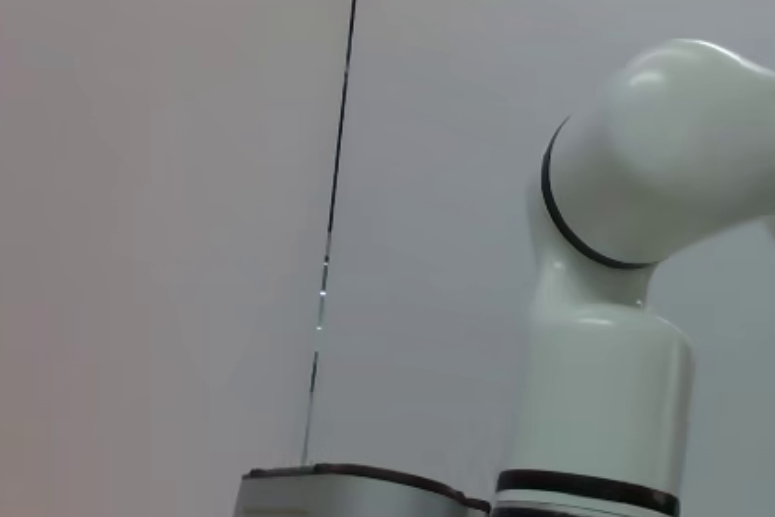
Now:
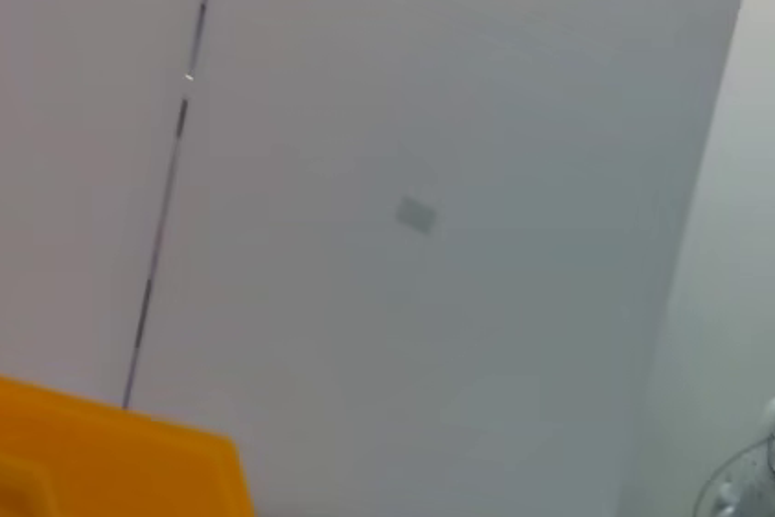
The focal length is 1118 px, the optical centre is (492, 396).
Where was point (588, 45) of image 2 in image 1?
[673, 266]
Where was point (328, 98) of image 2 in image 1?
[441, 347]
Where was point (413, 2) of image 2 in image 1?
[508, 253]
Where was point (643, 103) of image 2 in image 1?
[733, 312]
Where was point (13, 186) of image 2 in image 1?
[167, 465]
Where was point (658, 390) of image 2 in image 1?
out of view
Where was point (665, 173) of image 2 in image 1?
[765, 373]
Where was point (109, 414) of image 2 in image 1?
out of view
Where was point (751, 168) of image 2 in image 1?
out of view
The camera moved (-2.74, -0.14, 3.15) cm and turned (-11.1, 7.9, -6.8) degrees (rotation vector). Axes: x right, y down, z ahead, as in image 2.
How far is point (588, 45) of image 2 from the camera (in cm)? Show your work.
Match in image 1: (673, 266)
Lens distortion: small
With the camera's turn undone = (673, 266) rotated by (11.1, -7.9, 6.8) degrees = (549, 56)
Parallax in x = 549 − 588 = -39 px
Pixels from centre = 549 − 492 = 57 px
Depth = (focal length × move right − pixels from centre × move ahead) ÷ parallax = (1118 × (-2.74) − 57 × 3.15) ÷ (-39) = (-3063.32 − 179.55) ÷ (-39) = -3242.87 ÷ (-39) = 83.2 cm
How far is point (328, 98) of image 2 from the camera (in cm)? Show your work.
Match in image 1: (441, 347)
Lens distortion: small
With the camera's turn undone = (441, 347) rotated by (11.1, -7.9, 6.8) degrees = (300, 107)
Parallax in x = 300 − 328 = -28 px
Pixels from centre = 300 − 492 = -192 px
Depth = (focal length × move right − pixels from centre × move ahead) ÷ parallax = (1118 × (-2.74) − (-192) × 3.15) ÷ (-28) = (-3063.32 − (-604.8)) ÷ (-28) = -2458.52 ÷ (-28) = 87.8 cm
